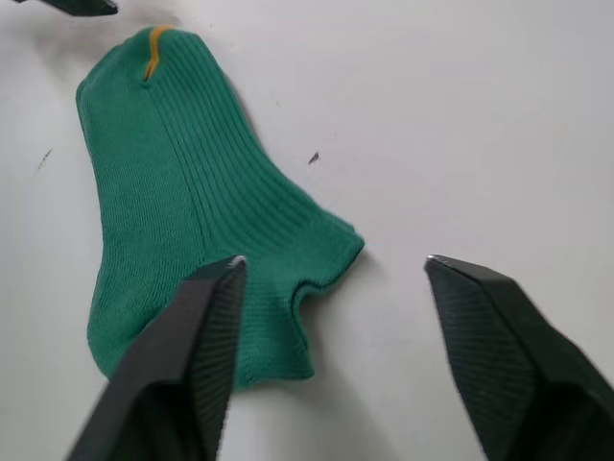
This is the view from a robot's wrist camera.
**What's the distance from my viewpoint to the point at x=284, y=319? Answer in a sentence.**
The point at x=284, y=319 lies at roughly 5.2 inches from the camera.

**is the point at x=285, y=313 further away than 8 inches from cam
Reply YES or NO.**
NO

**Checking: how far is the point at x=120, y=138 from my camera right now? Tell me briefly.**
The point at x=120, y=138 is at a depth of 8.0 inches.

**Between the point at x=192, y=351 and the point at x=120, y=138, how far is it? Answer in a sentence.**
The vector from the point at x=120, y=138 to the point at x=192, y=351 has a length of 7.0 inches.

